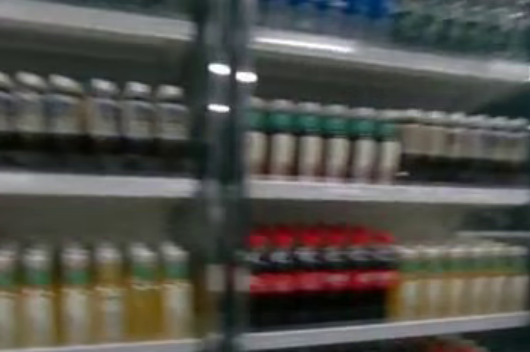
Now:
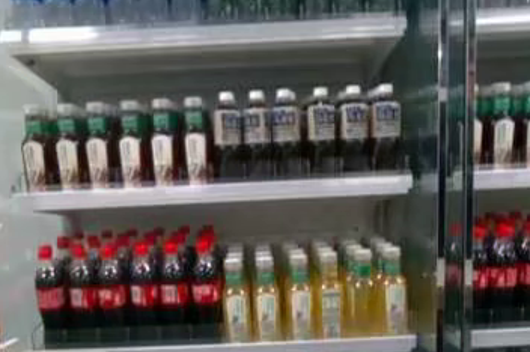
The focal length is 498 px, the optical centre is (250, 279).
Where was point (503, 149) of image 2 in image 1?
[282, 162]
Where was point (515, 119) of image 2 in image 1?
[292, 135]
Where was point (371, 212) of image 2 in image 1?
[167, 216]
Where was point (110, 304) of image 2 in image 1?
out of view
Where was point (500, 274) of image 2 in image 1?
[276, 280]
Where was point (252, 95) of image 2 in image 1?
[25, 78]
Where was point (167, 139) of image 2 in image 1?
out of view
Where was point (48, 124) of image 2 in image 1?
out of view
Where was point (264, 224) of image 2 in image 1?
[52, 222]
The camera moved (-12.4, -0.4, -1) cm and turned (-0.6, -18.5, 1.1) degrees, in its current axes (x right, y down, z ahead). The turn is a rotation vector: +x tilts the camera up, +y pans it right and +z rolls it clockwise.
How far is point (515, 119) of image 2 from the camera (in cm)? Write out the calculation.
In image 1: (292, 135)
Lens distortion: small
Without the rotation = (292, 135) rotated by (0.6, 18.5, -1.1) degrees = (462, 114)
Shift in x = 462 - 515 = -53 px
Pixels from centre = 462 - 250 = 212 px
Depth = (focal length * move right - pixels from centre * move ahead) / shift = (498 * (-12.4) - 212 * (-1)) / (-53) = (-6175.2 - (-212)) / (-53) = -5963.2 / (-53) = 112.5 cm
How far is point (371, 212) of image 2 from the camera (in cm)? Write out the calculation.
In image 1: (167, 216)
Lens distortion: small
Without the rotation = (167, 216) rotated by (0.6, 18.5, -1.1) degrees = (328, 211)
Shift in x = 328 - 371 = -43 px
Pixels from centre = 328 - 250 = 78 px
Depth = (focal length * move right - pixels from centre * move ahead) / shift = (498 * (-12.4) - 78 * (-1)) / (-43) = (-6175.2 - (-78)) / (-43) = -6097.2 / (-43) = 141.8 cm
